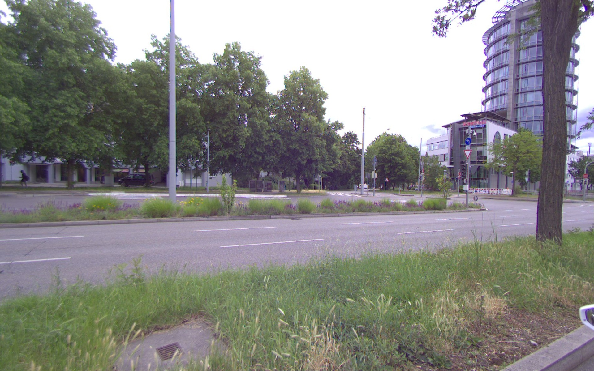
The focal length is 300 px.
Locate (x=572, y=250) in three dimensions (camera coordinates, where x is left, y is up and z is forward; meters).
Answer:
(-5.12, -1.12, 5.70)

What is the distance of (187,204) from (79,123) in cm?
1965

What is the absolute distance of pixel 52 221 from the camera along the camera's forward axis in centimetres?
1082

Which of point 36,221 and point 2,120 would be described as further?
point 2,120

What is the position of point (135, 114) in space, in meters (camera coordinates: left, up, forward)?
(16.03, 6.89, 29.69)

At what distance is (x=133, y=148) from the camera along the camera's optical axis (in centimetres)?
3256

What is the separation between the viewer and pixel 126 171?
50271mm

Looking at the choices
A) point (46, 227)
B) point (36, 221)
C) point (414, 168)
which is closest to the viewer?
point (46, 227)

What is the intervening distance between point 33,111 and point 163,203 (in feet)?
57.1

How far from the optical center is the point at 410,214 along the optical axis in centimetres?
1674

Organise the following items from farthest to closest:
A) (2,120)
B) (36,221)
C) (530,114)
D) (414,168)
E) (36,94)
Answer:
(530,114) → (414,168) → (36,94) → (2,120) → (36,221)

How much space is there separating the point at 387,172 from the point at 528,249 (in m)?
61.5

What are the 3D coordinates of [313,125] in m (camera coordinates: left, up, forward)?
(-1.54, 6.37, 32.30)

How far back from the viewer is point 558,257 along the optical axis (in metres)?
5.25

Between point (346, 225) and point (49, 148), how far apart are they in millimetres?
24127

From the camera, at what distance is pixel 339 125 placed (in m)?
36.3

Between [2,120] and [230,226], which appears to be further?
[2,120]

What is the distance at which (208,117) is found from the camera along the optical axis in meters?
32.0

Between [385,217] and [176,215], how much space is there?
971cm

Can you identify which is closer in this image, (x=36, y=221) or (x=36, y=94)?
(x=36, y=221)

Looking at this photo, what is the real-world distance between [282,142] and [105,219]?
78.7 ft

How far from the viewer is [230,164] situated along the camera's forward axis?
33.5 metres

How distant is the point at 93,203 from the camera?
12.3 metres
